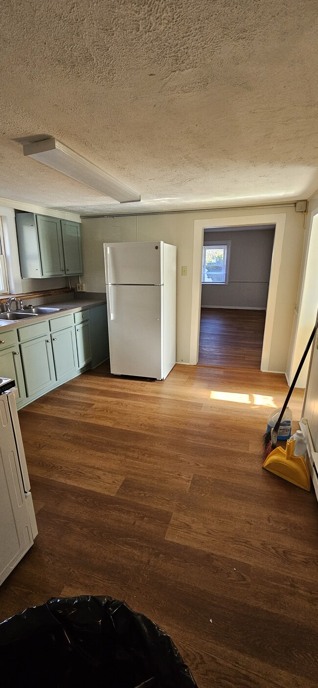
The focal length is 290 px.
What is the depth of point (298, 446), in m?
2.13
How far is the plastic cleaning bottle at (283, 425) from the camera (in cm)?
234.6
